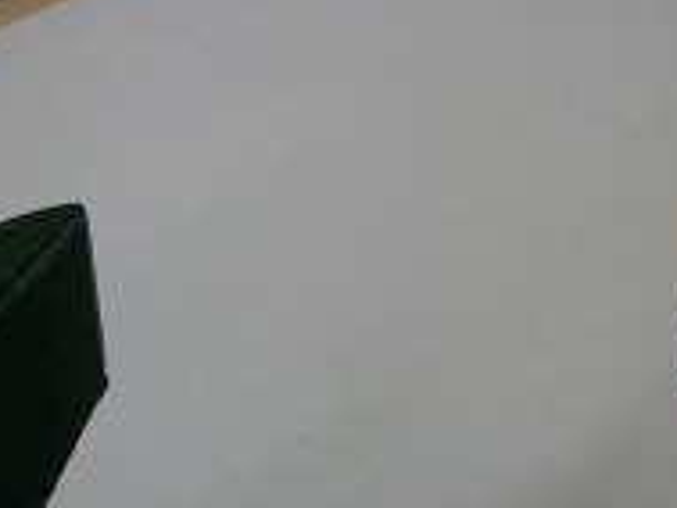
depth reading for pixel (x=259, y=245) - 27.3 cm.
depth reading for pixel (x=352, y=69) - 35.2 cm.
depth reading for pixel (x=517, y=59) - 33.4 cm.
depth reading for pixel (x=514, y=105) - 30.9 cm.
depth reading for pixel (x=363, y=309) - 24.0 cm.
